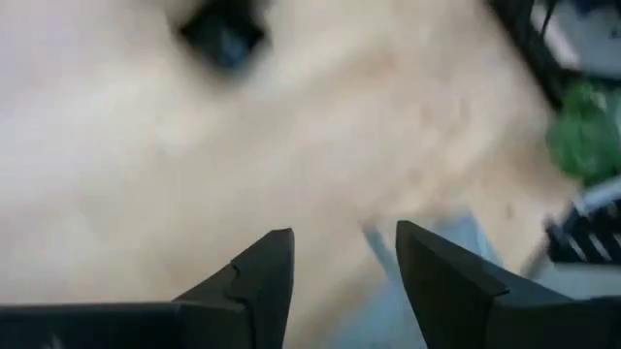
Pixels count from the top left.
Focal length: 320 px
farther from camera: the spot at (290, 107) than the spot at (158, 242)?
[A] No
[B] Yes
[B]
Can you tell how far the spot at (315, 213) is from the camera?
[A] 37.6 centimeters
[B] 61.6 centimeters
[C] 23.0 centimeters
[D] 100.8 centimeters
[A]
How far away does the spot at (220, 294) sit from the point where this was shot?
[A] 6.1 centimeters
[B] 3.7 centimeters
[A]
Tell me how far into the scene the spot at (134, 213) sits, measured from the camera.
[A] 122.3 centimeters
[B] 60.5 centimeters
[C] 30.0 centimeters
[C]
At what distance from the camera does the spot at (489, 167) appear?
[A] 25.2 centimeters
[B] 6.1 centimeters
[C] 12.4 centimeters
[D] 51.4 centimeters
[D]
